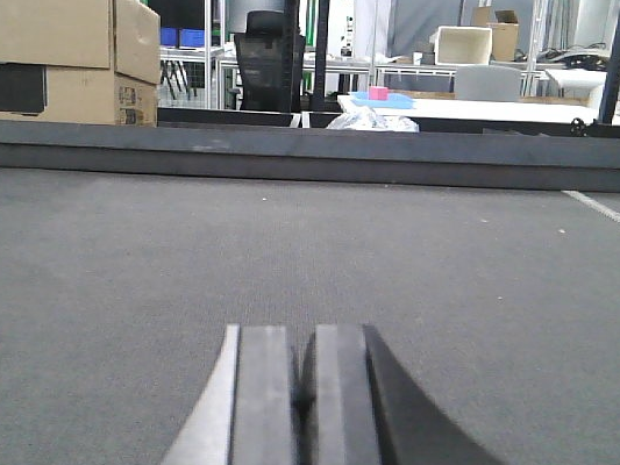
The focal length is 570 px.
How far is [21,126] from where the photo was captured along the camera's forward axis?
3.009ft

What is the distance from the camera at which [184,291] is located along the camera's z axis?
52.7 cm

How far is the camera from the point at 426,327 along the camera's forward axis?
0.486m

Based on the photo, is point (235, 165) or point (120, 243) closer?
point (120, 243)

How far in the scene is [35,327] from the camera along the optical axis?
0.454m

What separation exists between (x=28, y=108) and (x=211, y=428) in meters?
0.998

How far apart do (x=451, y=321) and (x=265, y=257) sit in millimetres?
208

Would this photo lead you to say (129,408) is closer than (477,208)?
Yes

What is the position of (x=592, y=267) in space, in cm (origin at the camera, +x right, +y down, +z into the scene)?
(30.3, 3.8, 63.0)

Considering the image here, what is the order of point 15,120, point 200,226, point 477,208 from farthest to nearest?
point 15,120 → point 477,208 → point 200,226

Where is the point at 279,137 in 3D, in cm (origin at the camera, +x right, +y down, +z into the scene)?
(-5.0, -15.6, 94.0)

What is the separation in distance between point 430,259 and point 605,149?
0.530m

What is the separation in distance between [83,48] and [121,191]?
268 millimetres

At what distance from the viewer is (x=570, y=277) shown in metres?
0.603

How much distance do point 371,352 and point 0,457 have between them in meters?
0.296

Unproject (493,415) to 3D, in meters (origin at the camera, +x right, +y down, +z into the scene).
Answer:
(0.117, 0.116, 0.375)

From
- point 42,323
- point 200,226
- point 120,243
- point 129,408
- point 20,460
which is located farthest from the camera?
point 200,226

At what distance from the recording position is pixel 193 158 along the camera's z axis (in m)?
0.947

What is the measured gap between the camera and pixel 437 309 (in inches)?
20.45

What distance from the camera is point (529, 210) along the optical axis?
2.722 ft

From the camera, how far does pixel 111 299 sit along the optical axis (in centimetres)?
50.5

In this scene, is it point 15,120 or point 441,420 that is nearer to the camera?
point 441,420

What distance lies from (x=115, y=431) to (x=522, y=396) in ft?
0.865
